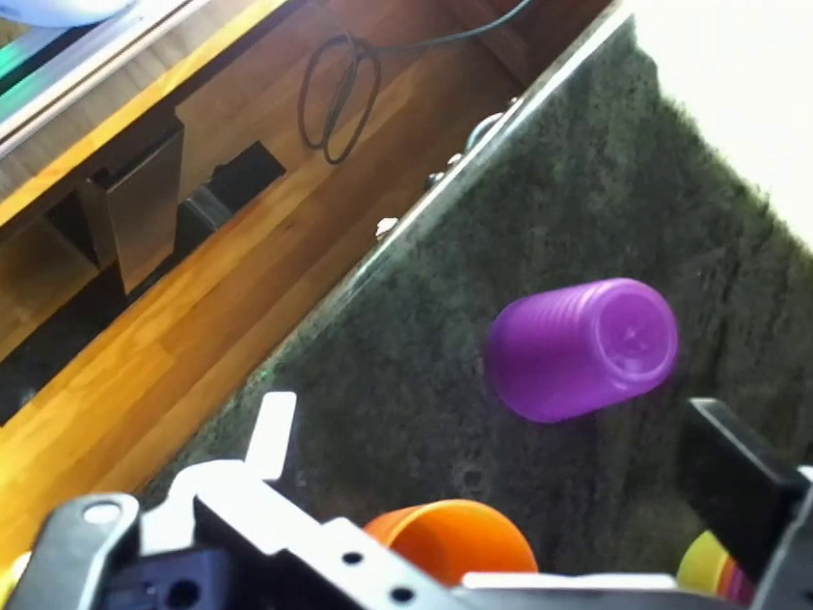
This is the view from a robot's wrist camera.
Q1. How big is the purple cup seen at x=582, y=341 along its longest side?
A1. About 0.105 meters

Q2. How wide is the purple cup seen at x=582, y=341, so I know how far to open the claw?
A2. About 0.064 meters

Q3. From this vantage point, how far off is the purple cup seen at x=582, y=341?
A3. About 0.337 meters

